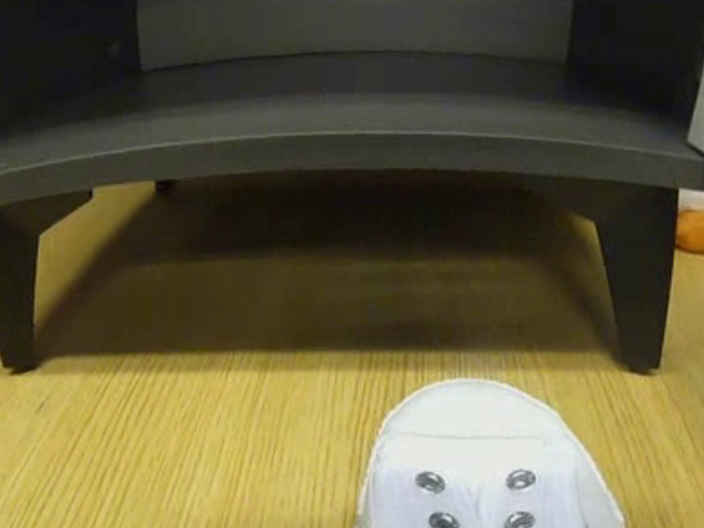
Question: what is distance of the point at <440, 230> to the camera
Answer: 15.5 inches

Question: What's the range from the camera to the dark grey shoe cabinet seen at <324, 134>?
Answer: 8.0 inches

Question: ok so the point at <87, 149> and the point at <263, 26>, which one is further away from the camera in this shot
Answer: the point at <263, 26>

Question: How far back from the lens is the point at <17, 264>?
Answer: 10.7 inches

